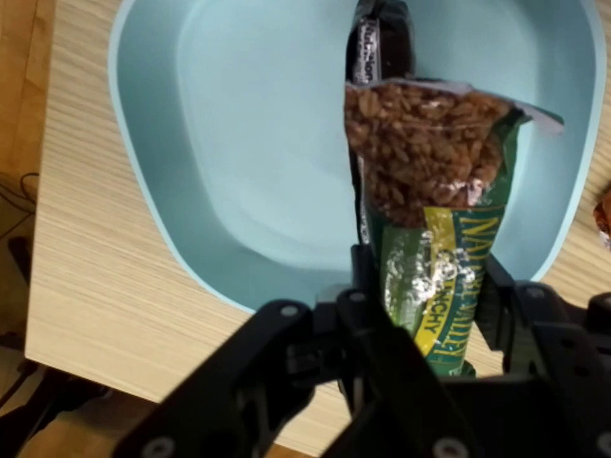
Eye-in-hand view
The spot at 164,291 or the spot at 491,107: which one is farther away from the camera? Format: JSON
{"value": "spot at 164,291"}
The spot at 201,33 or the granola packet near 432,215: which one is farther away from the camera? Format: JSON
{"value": "spot at 201,33"}
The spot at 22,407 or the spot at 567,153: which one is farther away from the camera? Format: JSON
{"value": "spot at 22,407"}
